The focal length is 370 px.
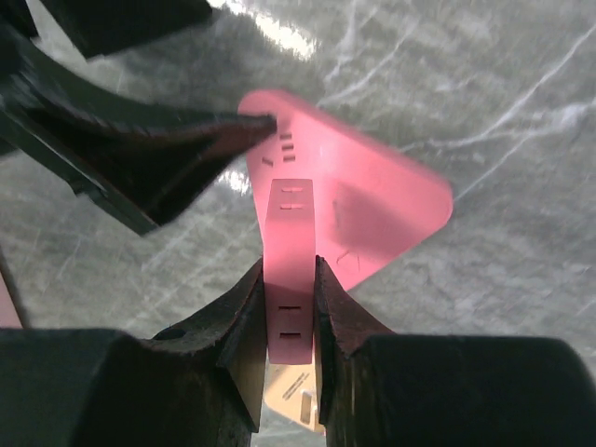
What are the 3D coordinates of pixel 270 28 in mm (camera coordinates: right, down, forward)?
(-21, -119, 224)

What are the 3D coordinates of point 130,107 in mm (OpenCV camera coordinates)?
(-61, -40, 128)

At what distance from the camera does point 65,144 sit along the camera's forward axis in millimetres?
110

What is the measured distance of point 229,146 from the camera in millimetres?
184

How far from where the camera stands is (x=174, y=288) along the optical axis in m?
0.293

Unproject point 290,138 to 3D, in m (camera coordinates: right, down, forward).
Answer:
(-0.008, -0.047, 0.209)

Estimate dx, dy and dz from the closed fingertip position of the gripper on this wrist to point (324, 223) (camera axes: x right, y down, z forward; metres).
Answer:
(0.017, -0.017, 0.072)

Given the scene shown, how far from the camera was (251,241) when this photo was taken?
27.2 centimetres

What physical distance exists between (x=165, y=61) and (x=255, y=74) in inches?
2.39

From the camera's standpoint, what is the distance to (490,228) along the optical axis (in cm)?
24.7

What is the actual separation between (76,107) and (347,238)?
153 millimetres

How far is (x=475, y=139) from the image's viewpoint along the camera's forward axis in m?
0.230

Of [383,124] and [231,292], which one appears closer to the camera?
[231,292]

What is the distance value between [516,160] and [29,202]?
0.355 m

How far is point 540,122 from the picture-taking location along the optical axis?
0.731 feet

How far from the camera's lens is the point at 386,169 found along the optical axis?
199 mm

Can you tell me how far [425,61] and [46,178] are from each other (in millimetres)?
282

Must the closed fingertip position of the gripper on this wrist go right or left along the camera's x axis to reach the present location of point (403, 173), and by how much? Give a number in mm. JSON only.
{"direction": "right", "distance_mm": 58}

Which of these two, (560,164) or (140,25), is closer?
(140,25)

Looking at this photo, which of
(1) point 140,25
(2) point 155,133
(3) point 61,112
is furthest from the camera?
(1) point 140,25

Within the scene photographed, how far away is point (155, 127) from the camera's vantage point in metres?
0.133

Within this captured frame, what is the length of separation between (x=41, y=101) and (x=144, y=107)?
0.141 ft

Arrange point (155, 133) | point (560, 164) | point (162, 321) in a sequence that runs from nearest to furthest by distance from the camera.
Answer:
1. point (155, 133)
2. point (560, 164)
3. point (162, 321)

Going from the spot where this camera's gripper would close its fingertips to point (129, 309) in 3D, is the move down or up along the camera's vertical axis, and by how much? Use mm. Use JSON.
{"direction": "down", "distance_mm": 55}

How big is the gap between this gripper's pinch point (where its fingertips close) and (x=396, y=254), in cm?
8.8

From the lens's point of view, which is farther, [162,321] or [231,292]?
[162,321]

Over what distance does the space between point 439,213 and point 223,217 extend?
150mm
